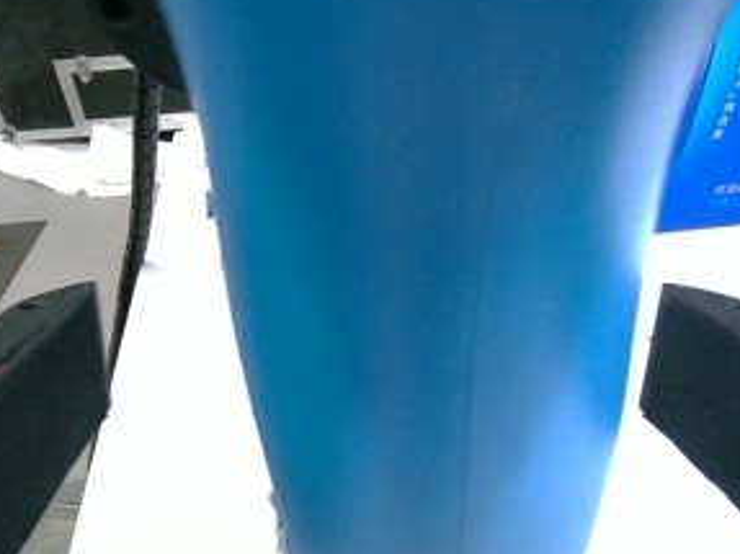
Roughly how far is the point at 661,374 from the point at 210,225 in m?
0.30

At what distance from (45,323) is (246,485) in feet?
0.53

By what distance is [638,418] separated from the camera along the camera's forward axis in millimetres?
240

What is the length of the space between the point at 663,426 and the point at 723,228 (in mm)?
302

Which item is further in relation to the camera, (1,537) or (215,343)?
(215,343)

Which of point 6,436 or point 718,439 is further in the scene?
point 718,439

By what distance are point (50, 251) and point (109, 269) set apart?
8.10 inches

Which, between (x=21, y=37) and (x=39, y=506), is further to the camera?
(x=21, y=37)

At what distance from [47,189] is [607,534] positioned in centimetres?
186.4

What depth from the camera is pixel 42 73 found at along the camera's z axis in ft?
5.38

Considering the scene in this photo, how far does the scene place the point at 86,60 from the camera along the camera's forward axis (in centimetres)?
164.4

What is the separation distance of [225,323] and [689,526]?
21.2 cm

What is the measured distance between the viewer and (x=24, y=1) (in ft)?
4.97

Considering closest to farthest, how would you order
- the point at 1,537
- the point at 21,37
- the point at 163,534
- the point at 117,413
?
1. the point at 1,537
2. the point at 163,534
3. the point at 117,413
4. the point at 21,37

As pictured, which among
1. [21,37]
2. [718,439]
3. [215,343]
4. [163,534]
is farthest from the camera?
[21,37]

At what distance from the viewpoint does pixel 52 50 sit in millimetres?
1609

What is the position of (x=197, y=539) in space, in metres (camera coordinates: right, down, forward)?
(-0.063, 0.095, 0.199)

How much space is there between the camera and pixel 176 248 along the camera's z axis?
13.24 inches

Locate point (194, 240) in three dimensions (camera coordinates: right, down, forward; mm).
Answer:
(-110, -23, 343)

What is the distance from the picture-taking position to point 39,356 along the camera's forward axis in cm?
6.9

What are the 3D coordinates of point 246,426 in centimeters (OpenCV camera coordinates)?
(-5.3, 6.4, 23.7)

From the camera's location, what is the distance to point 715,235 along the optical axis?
0.34m

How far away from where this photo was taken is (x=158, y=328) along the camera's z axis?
282mm
